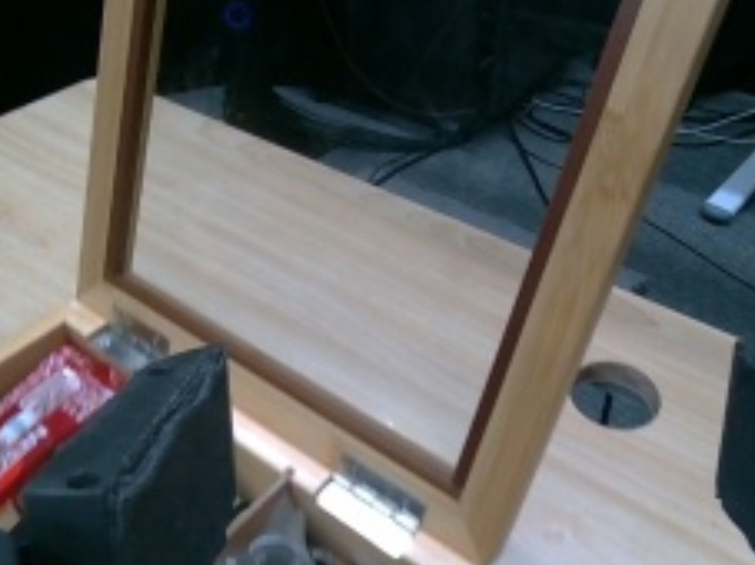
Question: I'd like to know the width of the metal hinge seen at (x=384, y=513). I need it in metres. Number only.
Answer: 0.020

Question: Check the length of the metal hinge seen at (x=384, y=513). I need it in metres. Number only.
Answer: 0.036

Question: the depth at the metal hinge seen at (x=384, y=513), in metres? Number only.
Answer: 0.259

